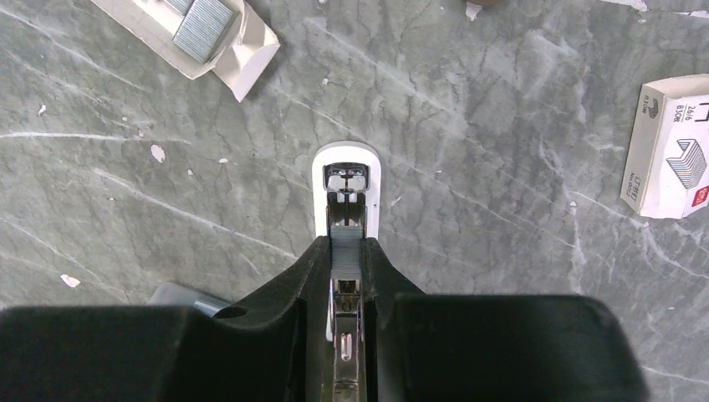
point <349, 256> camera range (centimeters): 14.6
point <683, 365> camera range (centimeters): 24.5
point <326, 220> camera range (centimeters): 15.3
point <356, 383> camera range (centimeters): 15.4
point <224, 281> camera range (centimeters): 20.2
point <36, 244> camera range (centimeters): 18.8
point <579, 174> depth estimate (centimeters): 16.6
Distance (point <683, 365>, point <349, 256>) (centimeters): 26.2
